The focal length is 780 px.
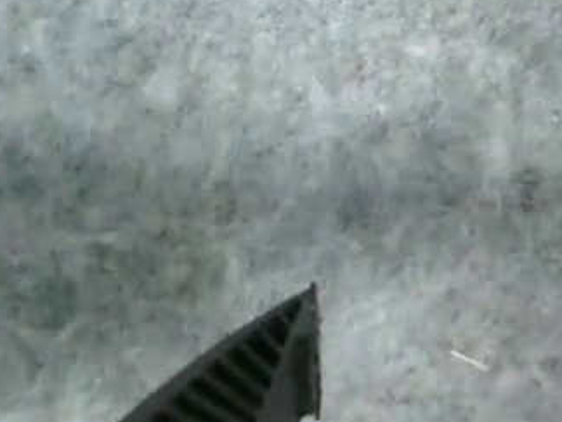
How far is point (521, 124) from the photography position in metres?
0.158

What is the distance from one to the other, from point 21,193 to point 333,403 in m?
0.070

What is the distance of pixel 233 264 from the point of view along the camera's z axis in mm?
151

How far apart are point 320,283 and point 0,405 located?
60 millimetres

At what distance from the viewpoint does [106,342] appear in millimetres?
148

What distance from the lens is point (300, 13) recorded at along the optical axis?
6.17 inches

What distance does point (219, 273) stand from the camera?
0.151 m

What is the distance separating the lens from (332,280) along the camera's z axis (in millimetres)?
152

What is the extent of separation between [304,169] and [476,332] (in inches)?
1.86

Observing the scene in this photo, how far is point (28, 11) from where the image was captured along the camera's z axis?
152mm

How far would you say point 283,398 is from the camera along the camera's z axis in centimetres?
11.0

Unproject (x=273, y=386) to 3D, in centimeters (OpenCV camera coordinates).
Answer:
(-0.1, 2.4, 10.7)

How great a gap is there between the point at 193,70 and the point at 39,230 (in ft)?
0.135

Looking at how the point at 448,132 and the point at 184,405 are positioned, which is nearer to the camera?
the point at 184,405

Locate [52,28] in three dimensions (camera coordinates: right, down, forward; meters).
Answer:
(-0.042, -0.034, 0.152)

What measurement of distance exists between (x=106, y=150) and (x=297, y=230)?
0.039 m

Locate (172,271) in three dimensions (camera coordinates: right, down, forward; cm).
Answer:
(-2.0, 1.1, 15.0)

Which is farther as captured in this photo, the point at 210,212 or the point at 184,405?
the point at 210,212

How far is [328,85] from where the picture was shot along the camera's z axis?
0.511ft

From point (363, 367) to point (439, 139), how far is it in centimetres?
4.8
